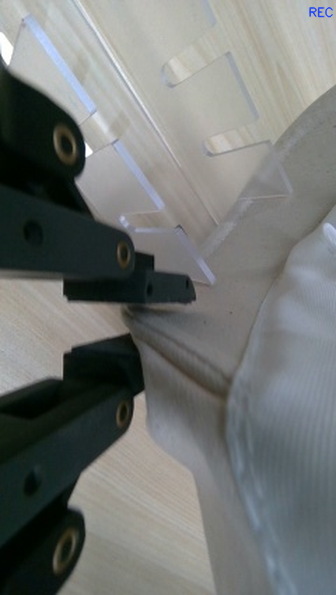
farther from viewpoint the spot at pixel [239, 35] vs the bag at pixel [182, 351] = The spot at pixel [239, 35].
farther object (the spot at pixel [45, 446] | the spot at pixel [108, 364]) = The spot at pixel [108, 364].
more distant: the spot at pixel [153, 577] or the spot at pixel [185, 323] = The spot at pixel [153, 577].
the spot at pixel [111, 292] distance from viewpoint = 82 millimetres.
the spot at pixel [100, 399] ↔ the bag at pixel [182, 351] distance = 23 millimetres.
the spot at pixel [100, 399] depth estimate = 70 millimetres.
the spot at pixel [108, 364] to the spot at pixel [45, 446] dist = 33 millimetres.
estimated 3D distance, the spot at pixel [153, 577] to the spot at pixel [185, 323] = 249 millimetres.
